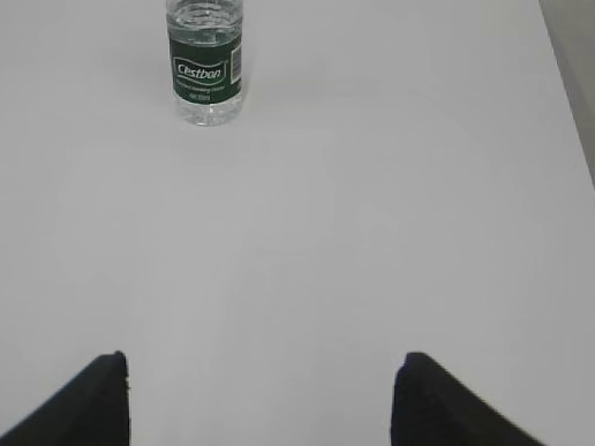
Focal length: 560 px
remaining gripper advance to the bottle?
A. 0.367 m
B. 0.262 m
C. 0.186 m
A. 0.367 m

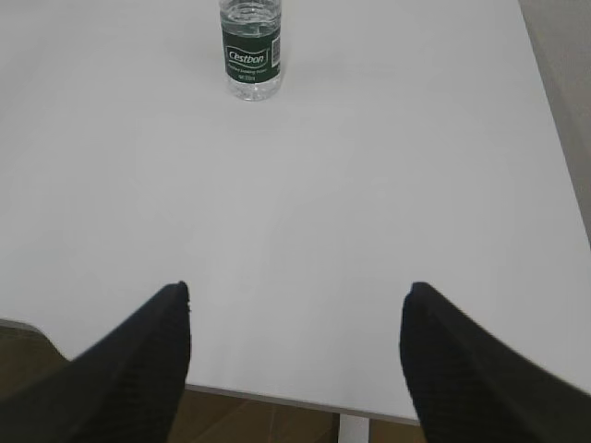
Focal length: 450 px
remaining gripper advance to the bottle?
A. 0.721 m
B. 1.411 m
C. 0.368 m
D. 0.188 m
C. 0.368 m

